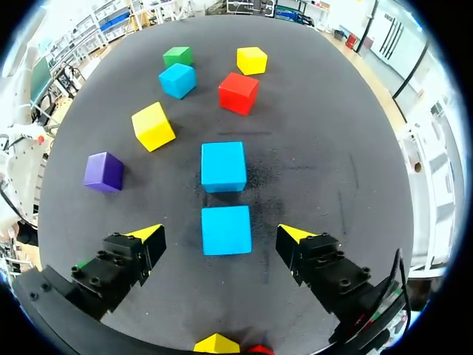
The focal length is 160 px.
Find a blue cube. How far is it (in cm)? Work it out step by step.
Location: (225, 225)
Edges: (202, 232), (250, 229)
Size in the image = √((250 − 202)² + (232 − 229)²) = 48 px
Actual size ≈ 2.9 cm
Depth = focal length × actual size / size in the image = 160 × 2.9 / 48 = 9.7 cm
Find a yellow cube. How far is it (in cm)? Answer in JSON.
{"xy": [153, 131], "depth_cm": 12.1}
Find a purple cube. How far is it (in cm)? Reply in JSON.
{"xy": [104, 169], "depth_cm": 10.6}
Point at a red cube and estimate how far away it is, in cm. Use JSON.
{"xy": [239, 89], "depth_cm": 13.1}
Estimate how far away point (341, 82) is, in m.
0.18
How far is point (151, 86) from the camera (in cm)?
17.7
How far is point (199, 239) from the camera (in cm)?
11.6
